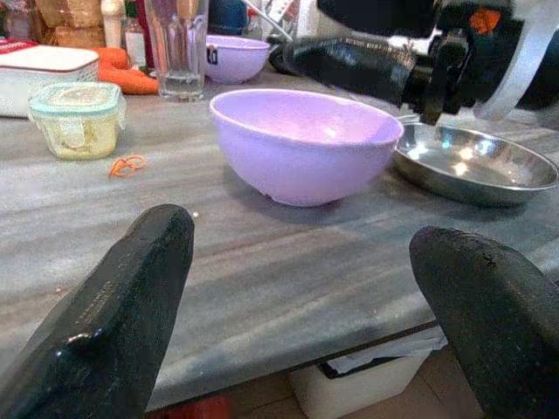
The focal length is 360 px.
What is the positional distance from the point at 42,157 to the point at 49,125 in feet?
0.13

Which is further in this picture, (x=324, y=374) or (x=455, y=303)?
(x=324, y=374)

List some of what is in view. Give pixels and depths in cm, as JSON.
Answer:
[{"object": "light purple bowl", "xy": [300, 144], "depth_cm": 21.3}]

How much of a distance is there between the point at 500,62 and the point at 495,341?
142 millimetres

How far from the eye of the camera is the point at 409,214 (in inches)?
11.05

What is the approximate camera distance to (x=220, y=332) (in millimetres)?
170

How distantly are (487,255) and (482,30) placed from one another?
0.13 m

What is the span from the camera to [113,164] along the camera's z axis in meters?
0.30

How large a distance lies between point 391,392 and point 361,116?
79.7 cm

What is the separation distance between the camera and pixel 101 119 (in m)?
0.29

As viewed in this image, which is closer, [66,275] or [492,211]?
[66,275]

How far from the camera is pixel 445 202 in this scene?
29.8cm

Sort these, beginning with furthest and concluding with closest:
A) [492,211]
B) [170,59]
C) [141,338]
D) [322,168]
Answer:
[170,59], [492,211], [322,168], [141,338]

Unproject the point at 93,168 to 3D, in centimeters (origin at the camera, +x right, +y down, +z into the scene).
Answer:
(-15.8, -3.3, 29.4)

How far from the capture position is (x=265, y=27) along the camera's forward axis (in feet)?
2.35

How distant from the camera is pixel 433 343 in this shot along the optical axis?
2.559 feet

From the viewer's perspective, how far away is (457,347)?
0.259 ft

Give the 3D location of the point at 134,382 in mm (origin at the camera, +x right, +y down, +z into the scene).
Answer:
(-27, 32, 64)
